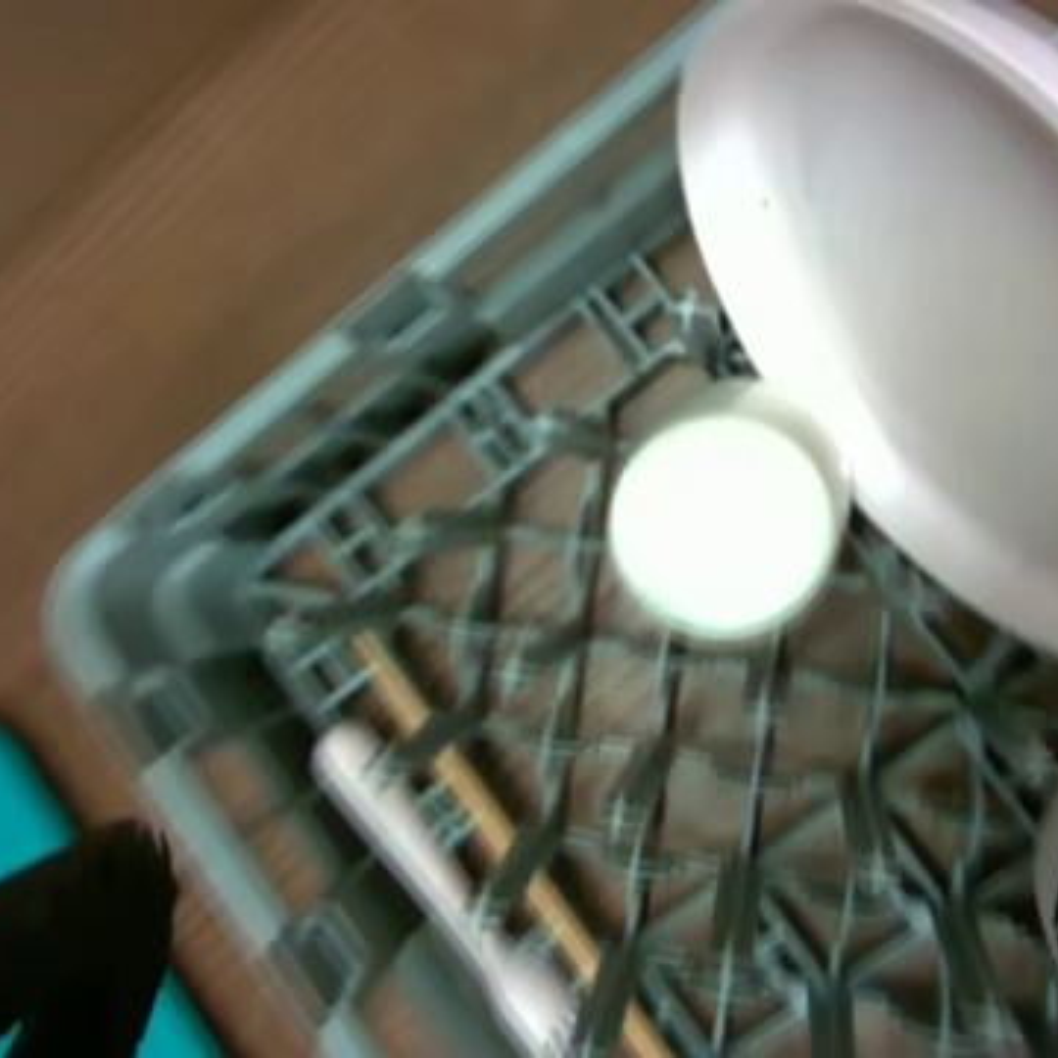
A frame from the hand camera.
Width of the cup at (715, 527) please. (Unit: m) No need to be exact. 0.07
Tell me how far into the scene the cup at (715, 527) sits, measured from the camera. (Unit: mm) 242
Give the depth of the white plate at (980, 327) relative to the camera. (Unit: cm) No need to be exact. 24
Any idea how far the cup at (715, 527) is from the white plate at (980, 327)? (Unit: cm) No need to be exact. 8
